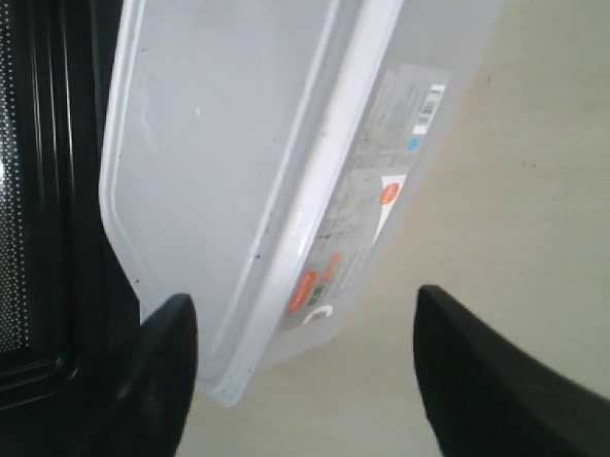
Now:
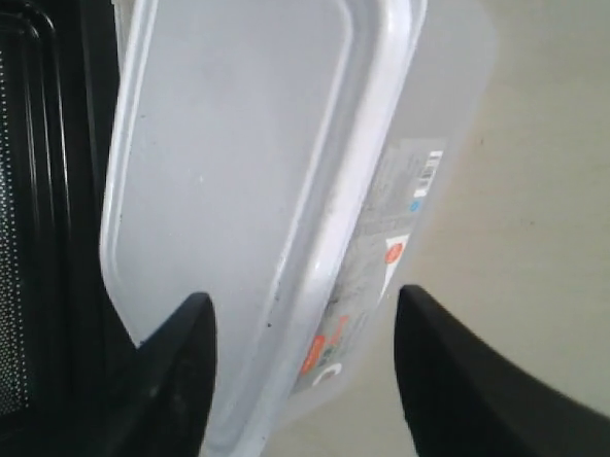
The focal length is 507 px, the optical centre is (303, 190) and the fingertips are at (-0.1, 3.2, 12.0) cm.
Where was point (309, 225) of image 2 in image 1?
[301, 154]
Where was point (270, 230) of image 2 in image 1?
[263, 160]
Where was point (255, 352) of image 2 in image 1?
[244, 282]
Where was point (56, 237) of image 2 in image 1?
[59, 187]
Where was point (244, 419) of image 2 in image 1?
[232, 351]
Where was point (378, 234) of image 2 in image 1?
[373, 169]
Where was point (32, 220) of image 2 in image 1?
[36, 174]
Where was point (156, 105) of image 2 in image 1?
[156, 38]
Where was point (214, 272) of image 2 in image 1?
[208, 205]
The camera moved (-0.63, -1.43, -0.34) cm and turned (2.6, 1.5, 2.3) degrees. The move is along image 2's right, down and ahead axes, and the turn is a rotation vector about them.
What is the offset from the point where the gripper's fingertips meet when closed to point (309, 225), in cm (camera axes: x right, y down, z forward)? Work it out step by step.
Match in image 1: (301, 154)
Lens distortion: small
Corrected for the turn = (301, 154) rotated by (-2.6, -1.5, -2.3) degrees = (287, 177)
Parallax in y = 177 - 225 = -48 px
Pixels from centre = 177 - 190 = -13 px
Depth = (focal length * move down - pixels from centre * move ahead) / parallax = (507 * (-1.43) - (-13) * (-0.34)) / (-48) = (-725.01 - 4.42) / (-48) = -729.43 / (-48) = 15.2 cm
Right of the camera = (x - centre x) * depth / focal length = (309 - 303) * 15.2 / 507 = 0.2 cm
Down from the camera = (y - centre y) * depth / focal length = (225 - 190) * 15.2 / 507 = 1.0 cm
Offset = (right, down, depth) - fingertips = (0.2, 1.0, 15.2) - (-0.1, 3.2, 12.0) = (0.3, -2.2, 3.2) cm
Would closing now pinch that exact spot? no
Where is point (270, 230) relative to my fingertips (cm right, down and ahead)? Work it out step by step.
Match in image 1: (263, 160)
Lens distortion: small
Corrected for the turn = (263, 160) rotated by (-2.6, -1.5, -2.3) degrees = (249, 185)
Parallax in y = 185 - 230 = -45 px
Pixels from centre = 185 - 190 = -5 px
Depth = (focal length * move down - pixels from centre * move ahead) / parallax = (507 * (-1.43) - (-5) * (-0.34)) / (-45) = (-725.01 - 1.7) / (-45) = -726.71 / (-45) = 16.1 cm
Right of the camera = (x - centre x) * depth / focal length = (270 - 303) * 16.1 / 507 = -1.0 cm
Down from the camera = (y - centre y) * depth / focal length = (230 - 190) * 16.1 / 507 = 1.3 cm
Offset = (right, down, depth) - fingertips = (-1.0, 1.3, 16.1) - (-0.1, 3.2, 12.0) = (-0.9, -1.9, 4.1) cm
Would closing now pinch that exact spot? no
